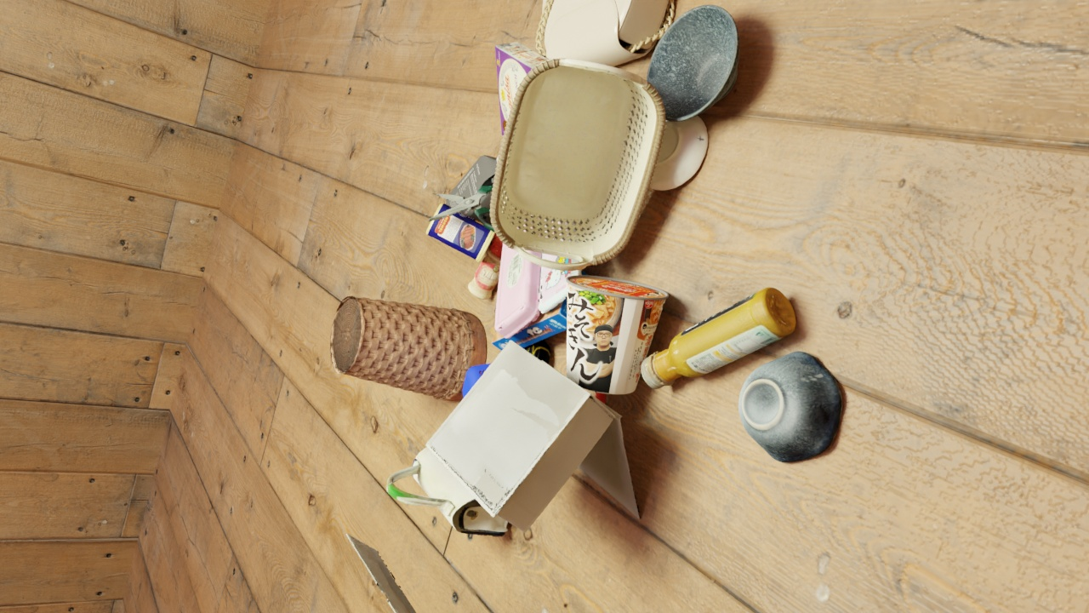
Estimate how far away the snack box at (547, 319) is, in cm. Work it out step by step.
Opposite edges: (494, 345), (580, 273)
Real span ≈ 15.7 cm
Span in pixels = √((580 − 494)² + (345 − 273)²) = 112 px
Focal length ≈ 780 px
Distance from the camera = focal length × real span / span in pixels = 780 × 15.7 / 112 = 109.3 cm
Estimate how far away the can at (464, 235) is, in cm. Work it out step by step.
Opposite edges: (430, 221), (486, 249)
Real span ≈ 9.8 cm
Span in pixels = √((486 − 430)² + (249 − 221)²) = 63 px
Distance from the camera = focal length × real span / span in pixels = 780 × 9.8 / 63 = 121.3 cm
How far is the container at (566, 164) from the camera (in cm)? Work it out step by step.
Opposite edges: (598, 64), (551, 267)
Real span ≈ 25.6 cm
Span in pixels = √((598 − 551)² + (267 − 64)²) = 208 px
Distance from the camera = focal length × real span / span in pixels = 780 × 25.6 / 208 = 96.0 cm
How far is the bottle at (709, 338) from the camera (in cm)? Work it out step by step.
Opposite edges: (642, 378), (792, 304)
Real span ≈ 18.2 cm
Span in pixels = √((792 − 642)² + (378 − 304)²) = 167 px
Distance from the camera = focal length × real span / span in pixels = 780 × 18.2 / 167 = 85.0 cm
